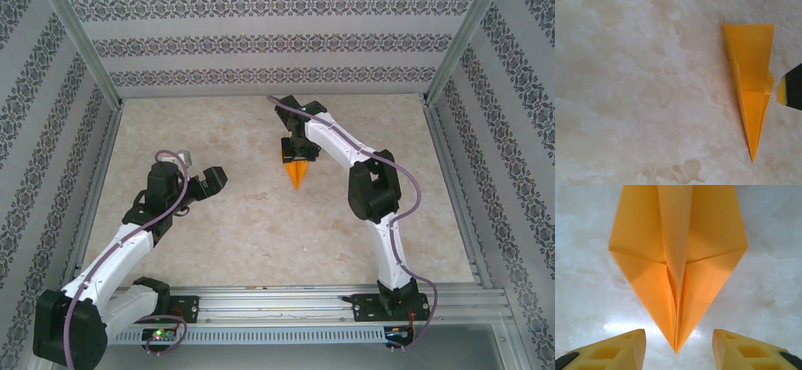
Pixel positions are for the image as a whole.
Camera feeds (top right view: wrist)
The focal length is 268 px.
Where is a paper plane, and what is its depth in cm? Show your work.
Position in the image: (752, 85)
Endpoints: (746, 141), (748, 24)
Span in the image = √((748 - 746)² + (141 - 24)²) = 117 px
True span ≈ 16.9 cm
Depth = focal length × true span / span in the image = 268 × 16.9 / 117 = 38.7 cm
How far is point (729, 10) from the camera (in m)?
0.448
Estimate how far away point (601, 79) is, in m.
0.265
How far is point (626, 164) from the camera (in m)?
0.254
